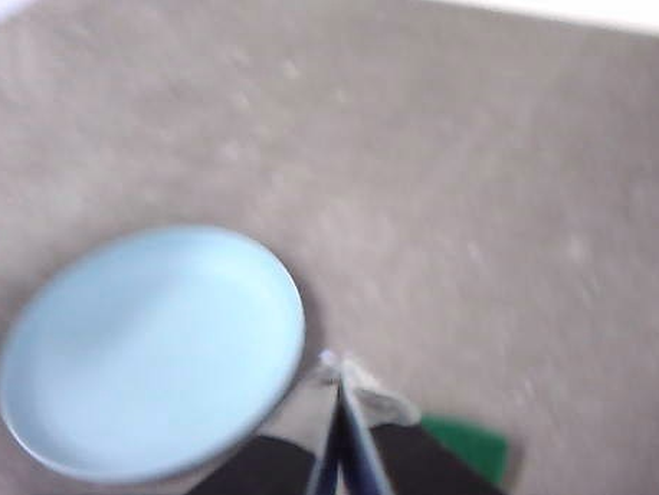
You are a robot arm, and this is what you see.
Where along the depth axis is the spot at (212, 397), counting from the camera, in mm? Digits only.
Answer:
426
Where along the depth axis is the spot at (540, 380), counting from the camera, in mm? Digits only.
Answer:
413
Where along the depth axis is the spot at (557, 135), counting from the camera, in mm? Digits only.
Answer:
573
